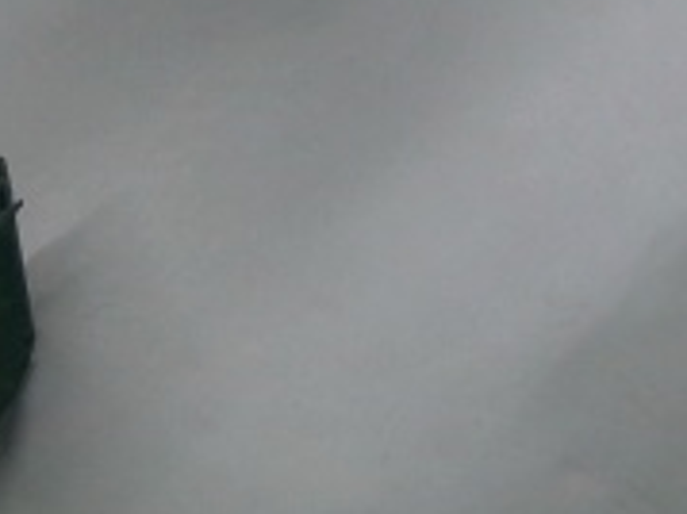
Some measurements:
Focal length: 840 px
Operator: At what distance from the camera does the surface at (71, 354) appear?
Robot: 9.7 centimetres
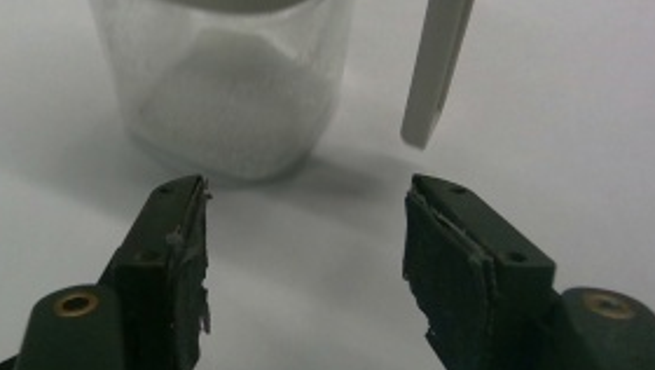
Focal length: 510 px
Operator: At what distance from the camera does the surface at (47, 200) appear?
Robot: 16.2 centimetres
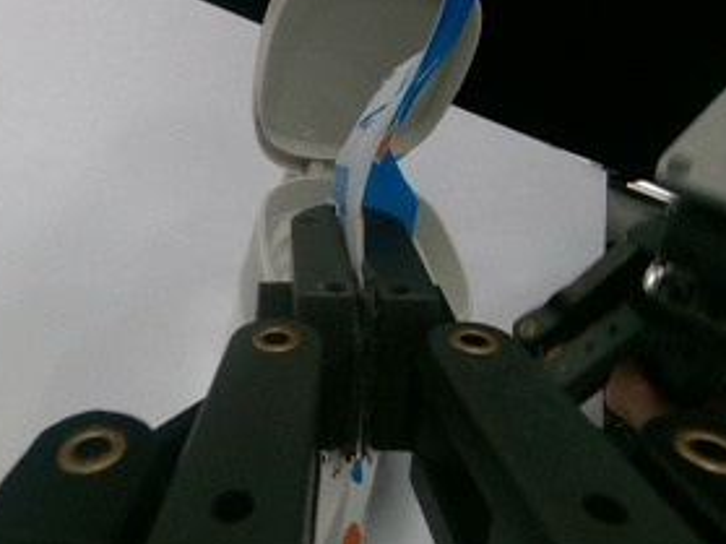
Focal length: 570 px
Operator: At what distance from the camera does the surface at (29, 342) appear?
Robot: 24.5 centimetres
